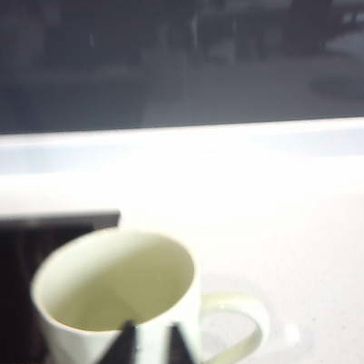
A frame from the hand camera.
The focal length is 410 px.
Query: Relative to the hand, does the mug near 116,288 fall on the left or right?
Result: left
Query: What distance is the mug near 116,288 from the camera at, in centimeters?
Result: approx. 25.7 cm
